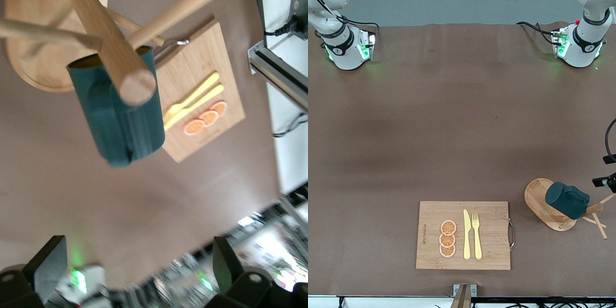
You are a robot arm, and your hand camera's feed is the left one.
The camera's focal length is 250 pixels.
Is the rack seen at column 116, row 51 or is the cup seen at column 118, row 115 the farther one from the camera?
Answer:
The cup
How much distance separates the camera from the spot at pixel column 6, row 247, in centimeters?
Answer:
About 75 centimeters
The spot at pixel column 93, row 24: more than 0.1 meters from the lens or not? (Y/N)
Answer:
Y
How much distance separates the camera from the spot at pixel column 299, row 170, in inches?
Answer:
About 52 inches
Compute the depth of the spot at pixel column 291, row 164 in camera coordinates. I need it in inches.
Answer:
About 47 inches
